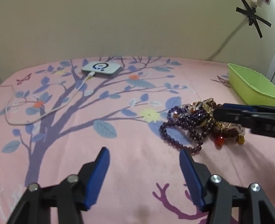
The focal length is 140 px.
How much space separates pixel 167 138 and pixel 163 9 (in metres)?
0.365

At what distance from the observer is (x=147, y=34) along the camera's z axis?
391mm

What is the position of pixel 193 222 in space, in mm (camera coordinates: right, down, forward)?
(61, 122, 114)

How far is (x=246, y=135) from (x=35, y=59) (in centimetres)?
62.8

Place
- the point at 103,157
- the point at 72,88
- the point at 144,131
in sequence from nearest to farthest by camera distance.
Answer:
1. the point at 103,157
2. the point at 144,131
3. the point at 72,88

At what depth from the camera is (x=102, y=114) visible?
0.236m

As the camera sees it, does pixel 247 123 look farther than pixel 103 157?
Yes

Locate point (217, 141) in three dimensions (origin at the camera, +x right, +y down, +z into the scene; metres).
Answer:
(0.123, 0.045, 0.193)

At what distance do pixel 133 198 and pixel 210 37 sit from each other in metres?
0.507

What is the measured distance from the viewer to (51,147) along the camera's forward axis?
0.179 meters

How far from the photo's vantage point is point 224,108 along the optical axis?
0.174 m

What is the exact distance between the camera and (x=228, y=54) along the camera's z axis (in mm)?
441

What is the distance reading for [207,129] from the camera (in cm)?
20.2

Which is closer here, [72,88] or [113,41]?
[72,88]

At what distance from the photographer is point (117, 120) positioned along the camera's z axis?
0.228 meters

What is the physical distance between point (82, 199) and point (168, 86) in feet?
0.960

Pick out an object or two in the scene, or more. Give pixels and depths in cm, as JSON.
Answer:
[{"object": "bed", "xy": [72, 133], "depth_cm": 20.3}, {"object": "white charger", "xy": [101, 69], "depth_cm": 33.9}]

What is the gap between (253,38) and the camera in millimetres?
384
